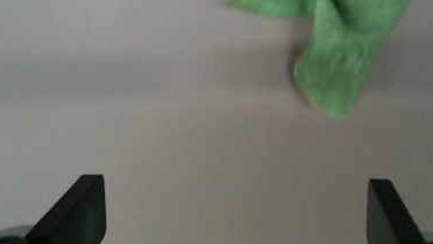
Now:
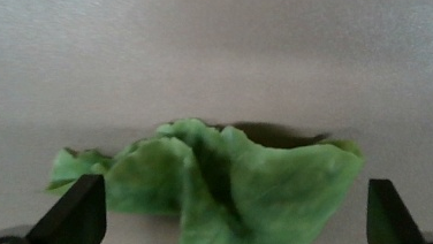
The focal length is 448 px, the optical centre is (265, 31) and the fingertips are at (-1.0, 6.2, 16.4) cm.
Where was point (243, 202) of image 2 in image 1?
out of view
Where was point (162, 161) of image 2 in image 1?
out of view
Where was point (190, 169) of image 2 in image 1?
out of view
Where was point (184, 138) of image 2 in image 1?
out of view
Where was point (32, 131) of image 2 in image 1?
out of view
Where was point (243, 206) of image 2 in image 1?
[351, 1]
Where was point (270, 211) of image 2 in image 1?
[367, 2]
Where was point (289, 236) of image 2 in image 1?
[379, 18]
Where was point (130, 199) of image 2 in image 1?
[279, 8]
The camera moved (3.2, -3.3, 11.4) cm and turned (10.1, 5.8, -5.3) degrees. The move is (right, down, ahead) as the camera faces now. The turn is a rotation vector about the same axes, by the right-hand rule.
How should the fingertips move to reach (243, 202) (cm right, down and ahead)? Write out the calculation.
Same point in image 1: out of view, so can't triangulate
Depth by eye ~ 16.9 cm
Right of the camera = (x - centre x) * depth / focal length = (243 - 265) * 16.9 / 448 = -0.8 cm
Down from the camera = (y - centre y) * depth / focal length = (202 - 31) * 16.9 / 448 = 6.5 cm
Offset = (right, down, depth) - fingertips = (-0.8, 6.5, 16.9) - (-1.0, 6.2, 16.4) = (0.2, 0.3, 0.5) cm
If I closed now, would that point be between the fingertips? yes
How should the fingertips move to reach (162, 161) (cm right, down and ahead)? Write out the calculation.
Same point in image 1: out of view, so can't triangulate
Depth by eye ~ 17.0 cm
Right of the camera = (x - centre x) * depth / focal length = (162 - 265) * 17.0 / 448 = -3.9 cm
Down from the camera = (y - centre y) * depth / focal length = (161 - 31) * 17.0 / 448 = 4.9 cm
Offset = (right, down, depth) - fingertips = (-3.9, 4.9, 17.0) - (-1.0, 6.2, 16.4) = (-2.9, -1.3, 0.6) cm
If I closed now, would that point be between the fingertips? maybe
